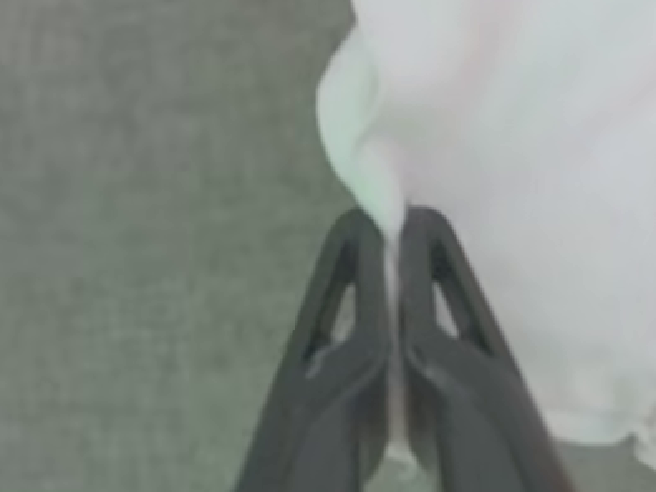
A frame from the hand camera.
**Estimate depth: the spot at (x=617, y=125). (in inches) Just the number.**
5.1

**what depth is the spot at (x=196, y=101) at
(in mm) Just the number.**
160

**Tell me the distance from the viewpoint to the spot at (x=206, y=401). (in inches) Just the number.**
6.5

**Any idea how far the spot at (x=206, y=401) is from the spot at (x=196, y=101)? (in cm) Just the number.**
5.8

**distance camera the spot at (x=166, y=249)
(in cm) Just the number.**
16.4

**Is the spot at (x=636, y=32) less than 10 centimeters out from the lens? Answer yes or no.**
no

